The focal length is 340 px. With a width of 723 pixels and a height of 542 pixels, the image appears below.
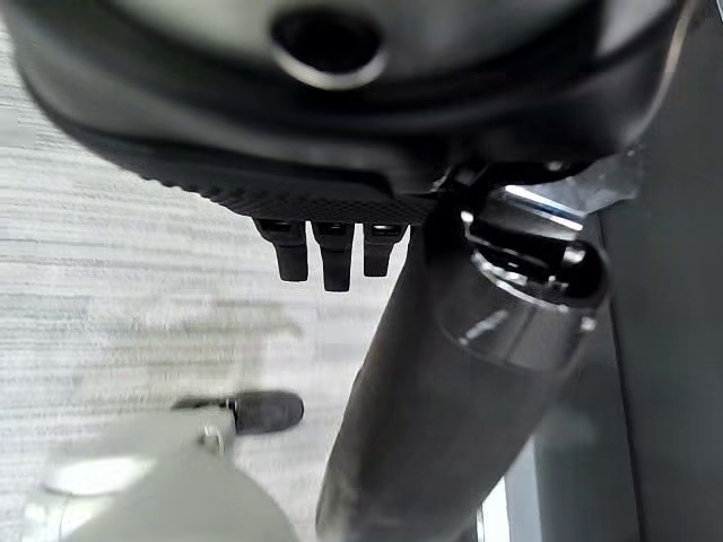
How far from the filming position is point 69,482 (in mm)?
201

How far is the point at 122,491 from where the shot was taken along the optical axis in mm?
199

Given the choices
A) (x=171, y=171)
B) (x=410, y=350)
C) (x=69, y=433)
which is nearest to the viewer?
(x=171, y=171)

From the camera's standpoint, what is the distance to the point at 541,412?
3.08 inches

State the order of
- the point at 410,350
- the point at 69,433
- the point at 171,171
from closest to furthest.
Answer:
the point at 171,171
the point at 410,350
the point at 69,433

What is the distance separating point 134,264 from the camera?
1.631 ft

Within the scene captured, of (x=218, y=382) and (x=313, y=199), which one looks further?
(x=218, y=382)

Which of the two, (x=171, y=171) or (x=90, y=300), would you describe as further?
(x=90, y=300)

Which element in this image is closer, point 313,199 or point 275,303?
point 313,199

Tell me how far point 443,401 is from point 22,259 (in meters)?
0.627

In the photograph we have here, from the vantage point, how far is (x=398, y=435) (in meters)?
0.089

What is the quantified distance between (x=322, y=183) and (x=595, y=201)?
5.5 cm

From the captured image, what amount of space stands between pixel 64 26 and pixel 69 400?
0.589 metres

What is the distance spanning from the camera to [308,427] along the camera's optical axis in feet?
1.781

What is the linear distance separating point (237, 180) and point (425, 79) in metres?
0.038

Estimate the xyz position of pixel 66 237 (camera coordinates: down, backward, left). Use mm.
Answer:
(-65, -476, 435)

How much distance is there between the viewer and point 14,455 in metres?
0.427

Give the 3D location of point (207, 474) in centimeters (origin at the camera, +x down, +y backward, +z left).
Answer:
(12.3, -22.0, 11.0)

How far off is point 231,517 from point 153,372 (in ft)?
1.269

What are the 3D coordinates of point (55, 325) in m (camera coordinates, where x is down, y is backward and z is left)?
(0.056, -0.462, 0.436)

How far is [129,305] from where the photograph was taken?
0.490 m

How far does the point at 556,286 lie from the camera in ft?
0.234

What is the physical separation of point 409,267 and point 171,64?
0.189 feet
